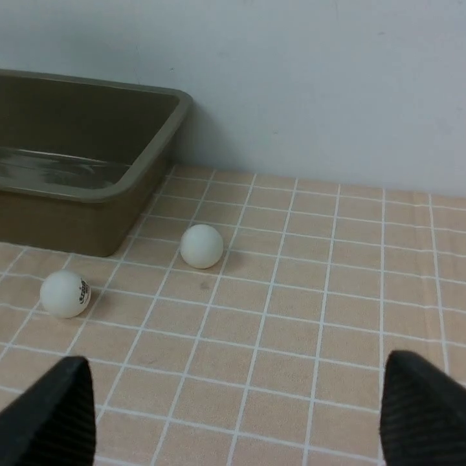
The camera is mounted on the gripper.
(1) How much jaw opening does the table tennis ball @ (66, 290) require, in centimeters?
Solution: 3.9
